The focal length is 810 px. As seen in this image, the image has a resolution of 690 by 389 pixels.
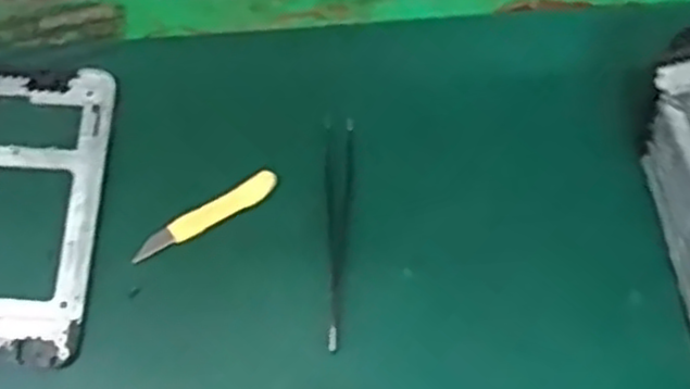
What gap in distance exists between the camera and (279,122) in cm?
42.3

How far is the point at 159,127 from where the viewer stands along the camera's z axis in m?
0.421

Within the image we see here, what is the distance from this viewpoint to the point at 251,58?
0.436m

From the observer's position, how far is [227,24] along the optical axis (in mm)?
452

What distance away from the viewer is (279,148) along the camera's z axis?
1.385ft

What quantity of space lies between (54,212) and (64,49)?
3.82 inches

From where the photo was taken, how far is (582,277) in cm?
42.7

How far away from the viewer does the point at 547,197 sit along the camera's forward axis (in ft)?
1.431

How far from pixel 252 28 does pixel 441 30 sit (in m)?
0.104

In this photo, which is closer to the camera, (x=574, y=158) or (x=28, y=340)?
(x=28, y=340)

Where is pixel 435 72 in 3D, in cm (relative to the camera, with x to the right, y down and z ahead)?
(4.8, -6.6, 44.2)

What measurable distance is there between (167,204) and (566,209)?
0.207 meters

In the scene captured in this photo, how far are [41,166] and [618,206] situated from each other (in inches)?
11.81

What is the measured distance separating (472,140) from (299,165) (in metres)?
0.094

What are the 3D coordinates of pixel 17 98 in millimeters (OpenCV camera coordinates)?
(-176, -52, 425)

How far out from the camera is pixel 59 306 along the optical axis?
38.8 centimetres

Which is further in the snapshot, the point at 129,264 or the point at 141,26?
the point at 141,26

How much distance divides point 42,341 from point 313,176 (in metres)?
0.157

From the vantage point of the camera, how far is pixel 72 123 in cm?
42.3

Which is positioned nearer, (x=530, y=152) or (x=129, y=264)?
(x=129, y=264)

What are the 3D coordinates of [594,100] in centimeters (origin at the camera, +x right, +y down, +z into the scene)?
(13.4, -5.1, 44.6)
